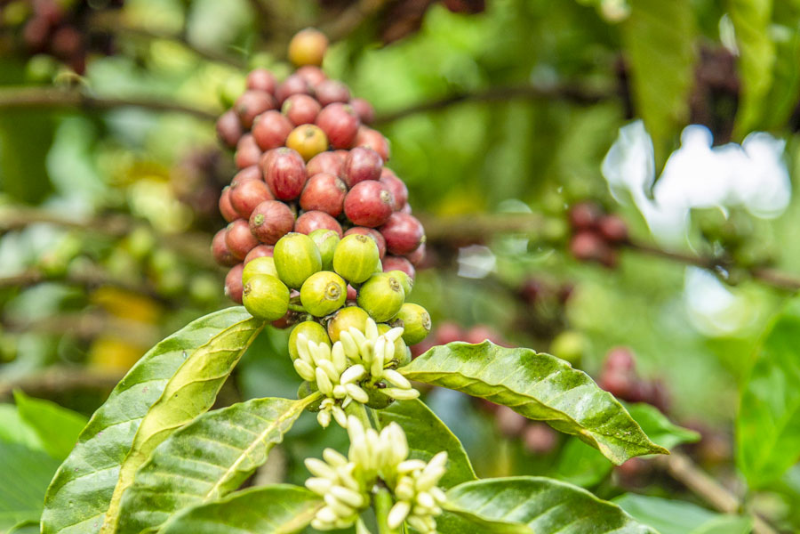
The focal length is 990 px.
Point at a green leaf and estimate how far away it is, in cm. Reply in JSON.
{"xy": [536, 392], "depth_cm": 22.3}
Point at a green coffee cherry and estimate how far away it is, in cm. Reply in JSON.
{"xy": [296, 259], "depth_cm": 22.9}
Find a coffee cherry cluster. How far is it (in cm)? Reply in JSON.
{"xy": [308, 168], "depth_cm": 26.1}
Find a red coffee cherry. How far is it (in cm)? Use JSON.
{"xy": [285, 173], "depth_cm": 25.1}
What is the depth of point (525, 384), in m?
0.224
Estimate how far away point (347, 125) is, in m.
0.271
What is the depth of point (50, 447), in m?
0.306
